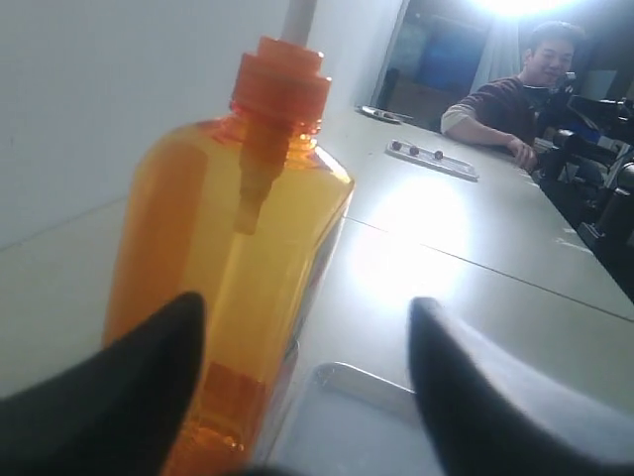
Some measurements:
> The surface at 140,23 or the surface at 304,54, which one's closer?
surface at 304,54
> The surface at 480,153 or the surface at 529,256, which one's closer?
surface at 529,256
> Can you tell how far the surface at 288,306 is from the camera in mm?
180
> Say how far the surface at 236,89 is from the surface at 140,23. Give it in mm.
381
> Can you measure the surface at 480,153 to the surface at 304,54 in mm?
1771
